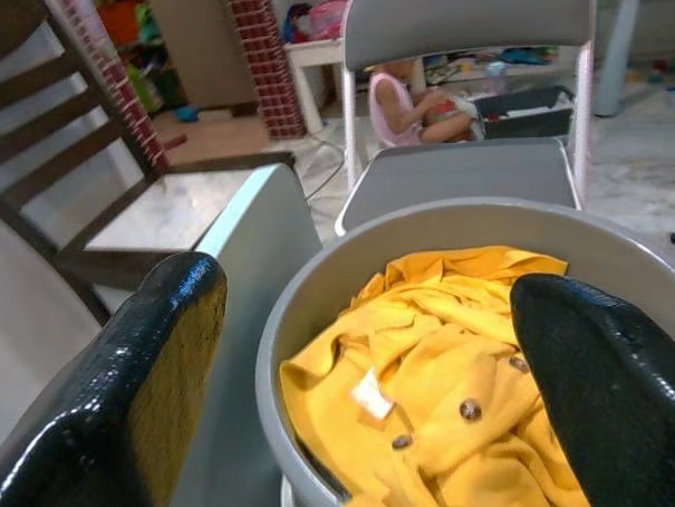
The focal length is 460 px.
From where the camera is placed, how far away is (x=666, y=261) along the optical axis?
33.5 cm

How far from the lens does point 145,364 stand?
0.063 meters

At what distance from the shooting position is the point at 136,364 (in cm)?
6.2

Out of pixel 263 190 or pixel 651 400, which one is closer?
pixel 651 400

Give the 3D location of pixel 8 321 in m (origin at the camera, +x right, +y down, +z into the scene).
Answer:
(-0.677, 0.139, 0.934)

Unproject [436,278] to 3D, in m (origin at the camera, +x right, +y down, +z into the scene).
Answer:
(0.104, 0.026, 0.473)

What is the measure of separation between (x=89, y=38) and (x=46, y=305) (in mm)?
633

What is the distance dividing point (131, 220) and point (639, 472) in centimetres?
101.2

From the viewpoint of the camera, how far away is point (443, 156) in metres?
0.900

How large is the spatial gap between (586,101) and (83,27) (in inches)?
43.35

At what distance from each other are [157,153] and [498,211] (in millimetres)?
1076

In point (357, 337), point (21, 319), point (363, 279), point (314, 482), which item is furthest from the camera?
point (21, 319)

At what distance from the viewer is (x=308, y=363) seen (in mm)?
366

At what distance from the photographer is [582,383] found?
0.076m

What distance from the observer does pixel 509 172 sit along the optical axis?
0.817m

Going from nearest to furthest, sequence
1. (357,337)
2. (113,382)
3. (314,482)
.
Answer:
1. (113,382)
2. (314,482)
3. (357,337)

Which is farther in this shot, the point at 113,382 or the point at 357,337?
the point at 357,337

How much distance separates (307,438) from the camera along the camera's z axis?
1.015 ft

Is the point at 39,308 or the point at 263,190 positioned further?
the point at 39,308

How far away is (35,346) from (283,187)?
806 millimetres

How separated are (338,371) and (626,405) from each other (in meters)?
0.296

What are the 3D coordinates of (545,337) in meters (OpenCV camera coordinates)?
(0.041, 0.017, 0.090)

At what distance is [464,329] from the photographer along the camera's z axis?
335mm
